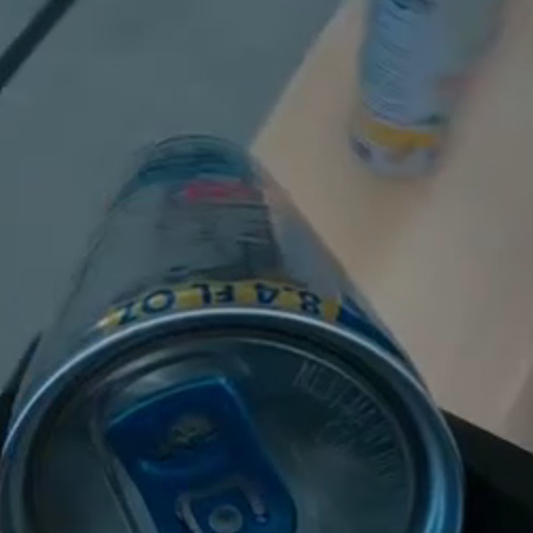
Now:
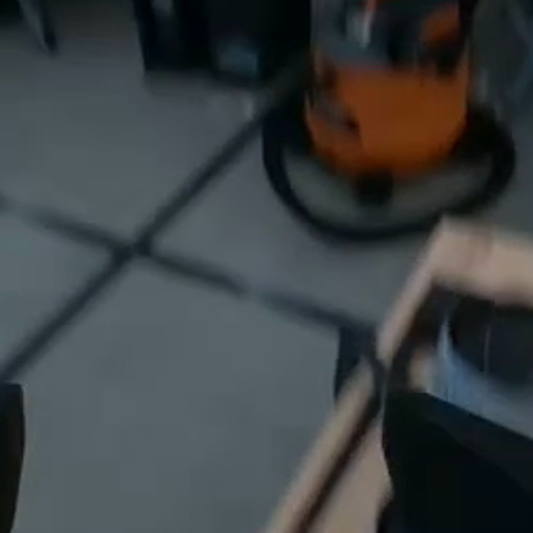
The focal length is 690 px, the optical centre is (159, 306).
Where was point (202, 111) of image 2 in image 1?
out of view
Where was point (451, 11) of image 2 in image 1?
out of view
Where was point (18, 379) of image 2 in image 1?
[28, 61]
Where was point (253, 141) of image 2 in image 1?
out of view
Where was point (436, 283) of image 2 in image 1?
out of view
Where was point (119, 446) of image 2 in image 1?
[134, 120]
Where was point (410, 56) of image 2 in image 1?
out of view
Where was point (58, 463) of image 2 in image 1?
[76, 139]
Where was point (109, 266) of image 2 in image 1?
out of view
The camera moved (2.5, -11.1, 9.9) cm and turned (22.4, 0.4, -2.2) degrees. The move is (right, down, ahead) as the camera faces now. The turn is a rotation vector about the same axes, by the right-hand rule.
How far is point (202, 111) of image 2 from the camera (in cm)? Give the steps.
In image 1: out of view, so can't triangulate
Estimated depth ≈ 268.7 cm
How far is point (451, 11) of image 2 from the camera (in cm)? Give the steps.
In image 1: out of view, so can't triangulate
Estimated depth ≈ 196.7 cm
